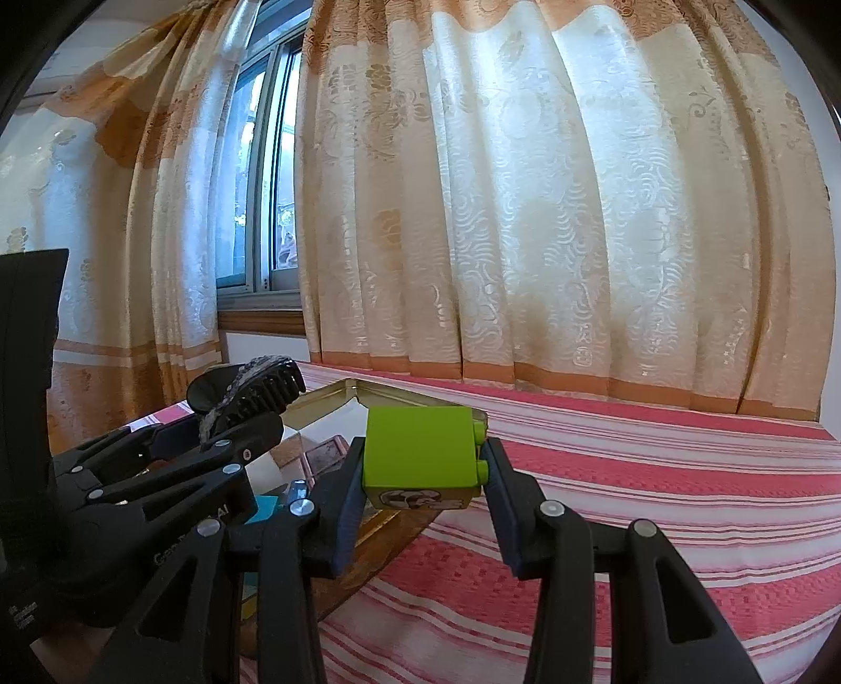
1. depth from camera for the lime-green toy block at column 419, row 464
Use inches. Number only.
4.0
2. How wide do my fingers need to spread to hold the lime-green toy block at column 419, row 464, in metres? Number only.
0.038
